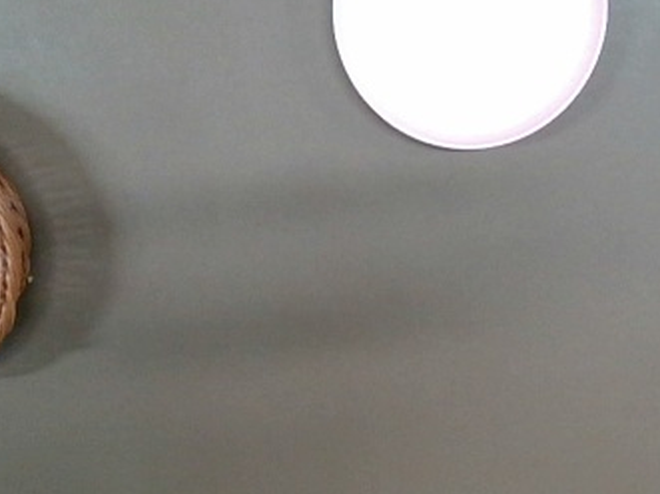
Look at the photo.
I need to know which of the spot at (48,493) and the spot at (373,315) is farther from the camera. the spot at (48,493)
Report the depth value at the spot at (367,104). 59.5 centimetres
Which of these is closer to the viewer: the spot at (222,333) or the spot at (391,102)? the spot at (391,102)
How far apart, point to point, are the spot at (373,315) and the spot at (48,493)? 34.6 centimetres
Distance of the spot at (302,6) from the lens? 58.7 centimetres
Could you estimate how far the spot at (645,82) is from the camera? 55.3 centimetres
